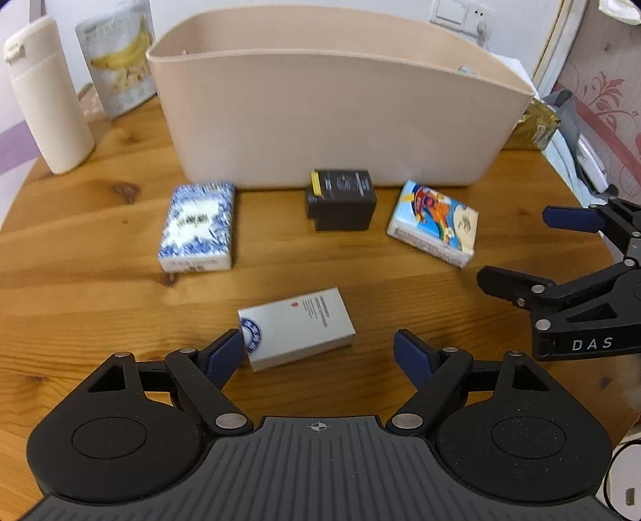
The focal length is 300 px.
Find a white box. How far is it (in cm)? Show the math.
Position in the image: (296, 329)
Edges: (289, 298), (305, 357)
Span in pixels = √((305 − 289)² + (357 − 298)²) = 61 px
Physical span ≈ 3.4 cm
Distance from the camera = focal length × physical span / span in pixels = 300 × 3.4 / 61 = 16.7 cm
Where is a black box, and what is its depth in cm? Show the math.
Position in the image: (340, 204)
Edges: (306, 200), (376, 200)
Span in pixels = 376 − 306 = 70 px
Physical span ≈ 4.6 cm
Distance from the camera = focal length × physical span / span in pixels = 300 × 4.6 / 70 = 19.7 cm
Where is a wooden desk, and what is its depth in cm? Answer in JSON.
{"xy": [80, 288], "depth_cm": 16.9}
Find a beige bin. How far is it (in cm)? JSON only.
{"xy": [340, 108], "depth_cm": 15.9}
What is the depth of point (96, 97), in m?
0.332
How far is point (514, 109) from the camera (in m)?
0.166
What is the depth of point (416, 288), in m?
0.196
